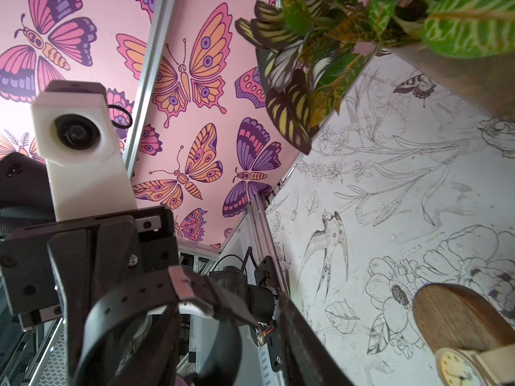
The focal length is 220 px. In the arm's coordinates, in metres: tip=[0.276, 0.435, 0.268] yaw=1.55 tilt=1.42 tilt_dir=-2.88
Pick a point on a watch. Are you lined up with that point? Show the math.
Watch: at (469, 370)
Going straight down, the gripper lands at: (447, 355)
Offset right in the image ≈ 0.007 m
Offset up in the image ≈ -0.009 m
Image right, in the arm's axes = (cos(yaw), sin(yaw)) = (cos(1.55), sin(1.55)) = (0.021, 1.000)
Image up, in the arm's axes = (-sin(yaw), cos(yaw)) = (-1.000, 0.021)
Move = offset right × image right + offset up × image up = 0.007 × (0.021, 1.000) + (-0.009) × (-1.000, 0.021) = (0.009, 0.007) m
New position = tip + move = (0.276, 0.435) + (0.009, 0.007) = (0.285, 0.442) m
Length of the move = √(0.009² + 0.007²) = 0.011 m
Lined up (within 0.02 m)? 0.011 < 0.02, so yes
